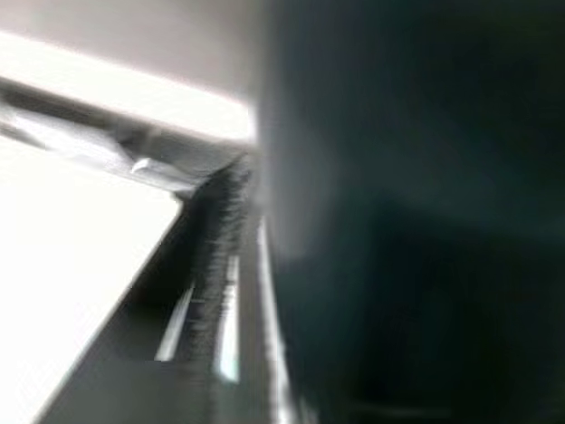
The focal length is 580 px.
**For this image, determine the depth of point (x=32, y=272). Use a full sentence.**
Seen from the camera, point (x=32, y=272) lies at a depth of 15.5 centimetres.

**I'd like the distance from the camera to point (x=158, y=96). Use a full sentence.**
From the lens, point (x=158, y=96) is about 12.0 centimetres away.

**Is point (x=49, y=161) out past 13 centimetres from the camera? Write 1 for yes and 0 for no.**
1

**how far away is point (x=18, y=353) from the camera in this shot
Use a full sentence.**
Looking through the camera, point (x=18, y=353) is about 14.7 centimetres away.

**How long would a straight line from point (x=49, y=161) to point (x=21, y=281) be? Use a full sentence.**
The distance of point (x=49, y=161) from point (x=21, y=281) is about 3.5 centimetres.

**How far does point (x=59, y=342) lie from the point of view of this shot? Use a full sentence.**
From the viewpoint of this photo, point (x=59, y=342) is 14.6 centimetres away.

